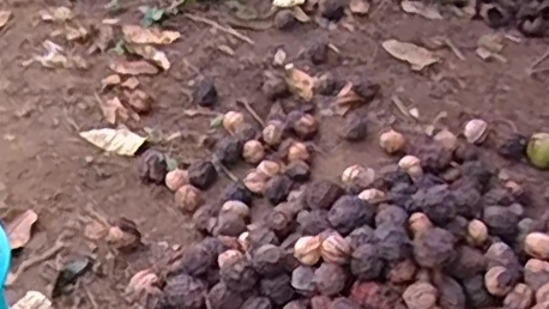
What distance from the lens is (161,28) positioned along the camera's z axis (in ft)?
4.65

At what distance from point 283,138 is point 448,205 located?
35.0 cm

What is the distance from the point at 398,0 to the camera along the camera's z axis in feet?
5.08

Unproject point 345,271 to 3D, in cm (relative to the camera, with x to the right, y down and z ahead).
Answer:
(8.3, 13.7, 83.8)

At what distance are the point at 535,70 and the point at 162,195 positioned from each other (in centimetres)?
77.3

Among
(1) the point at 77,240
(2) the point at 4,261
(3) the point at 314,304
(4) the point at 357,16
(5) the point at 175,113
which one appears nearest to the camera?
(2) the point at 4,261

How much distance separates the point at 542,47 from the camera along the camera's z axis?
4.864 feet

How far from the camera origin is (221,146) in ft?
3.71

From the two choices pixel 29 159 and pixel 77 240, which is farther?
pixel 29 159

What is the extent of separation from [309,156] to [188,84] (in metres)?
0.30

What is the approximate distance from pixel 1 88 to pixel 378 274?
0.78 m

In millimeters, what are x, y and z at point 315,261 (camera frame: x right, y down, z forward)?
(49, 127, 848)

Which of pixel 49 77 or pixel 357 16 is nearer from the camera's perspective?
pixel 49 77

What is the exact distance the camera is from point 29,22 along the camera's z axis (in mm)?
1415

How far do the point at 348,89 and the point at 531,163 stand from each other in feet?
1.07

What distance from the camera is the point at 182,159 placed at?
1135 millimetres

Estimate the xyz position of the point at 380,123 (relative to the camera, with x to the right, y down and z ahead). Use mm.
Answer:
(176, -51, 1192)

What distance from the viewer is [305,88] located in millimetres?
1301

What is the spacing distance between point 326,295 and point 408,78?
2.007ft

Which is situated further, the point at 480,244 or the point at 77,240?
the point at 77,240

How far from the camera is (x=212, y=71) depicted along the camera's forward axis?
132.1 cm

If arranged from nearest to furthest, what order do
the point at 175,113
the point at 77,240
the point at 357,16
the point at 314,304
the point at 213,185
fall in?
the point at 314,304 → the point at 77,240 → the point at 213,185 → the point at 175,113 → the point at 357,16

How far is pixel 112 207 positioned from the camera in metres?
1.04
